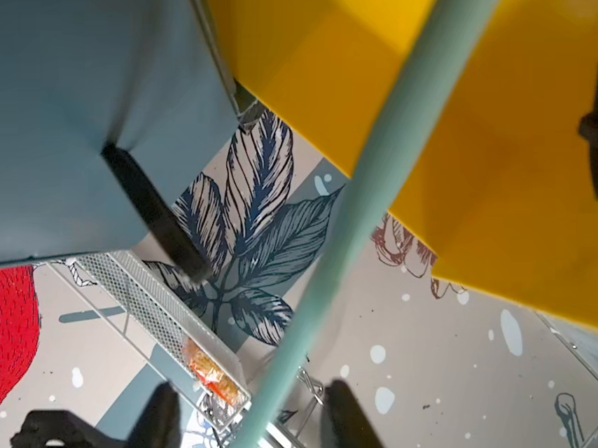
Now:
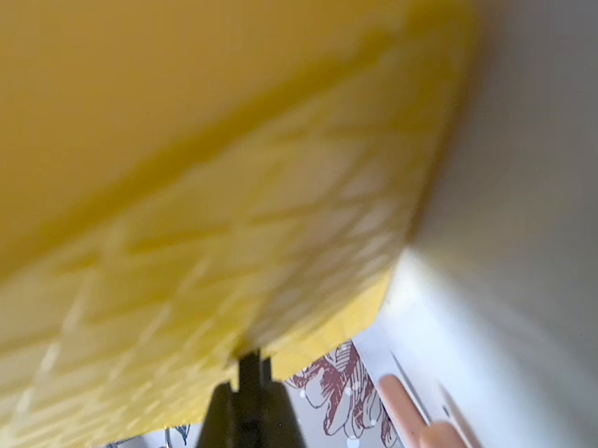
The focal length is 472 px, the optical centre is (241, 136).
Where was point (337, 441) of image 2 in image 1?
[449, 300]
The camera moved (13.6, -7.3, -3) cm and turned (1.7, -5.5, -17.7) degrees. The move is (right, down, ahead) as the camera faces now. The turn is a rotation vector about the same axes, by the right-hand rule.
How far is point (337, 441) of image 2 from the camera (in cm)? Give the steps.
Match in image 1: (449, 300)
Lens distortion: small, but non-square pixels can throw off triangulation
Estimated depth ≈ 64.8 cm
